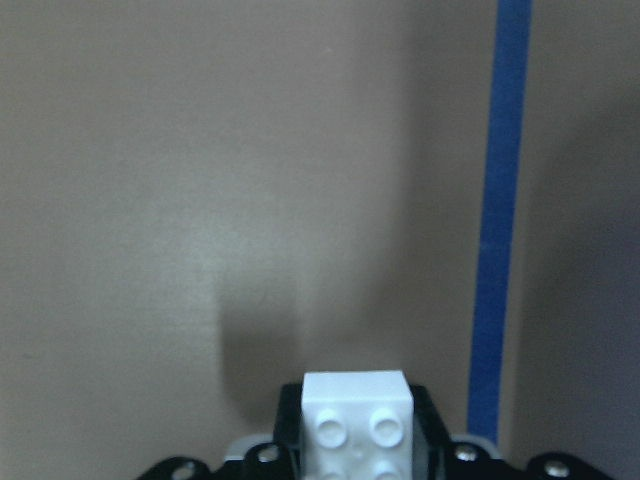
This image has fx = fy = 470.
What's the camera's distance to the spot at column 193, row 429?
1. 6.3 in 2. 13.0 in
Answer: 1
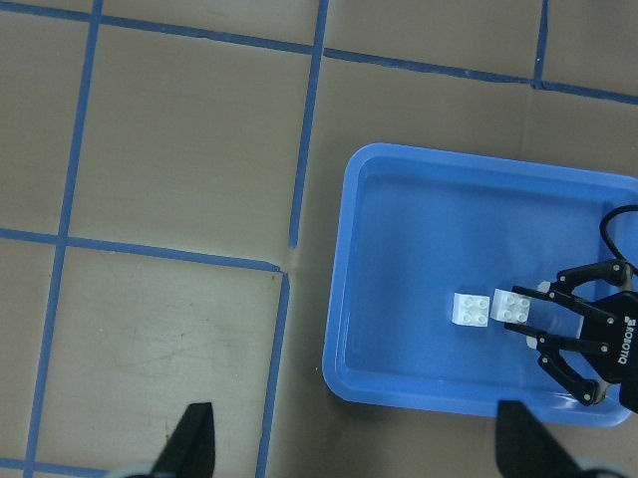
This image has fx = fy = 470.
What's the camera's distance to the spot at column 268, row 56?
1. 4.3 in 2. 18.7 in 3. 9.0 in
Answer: 2
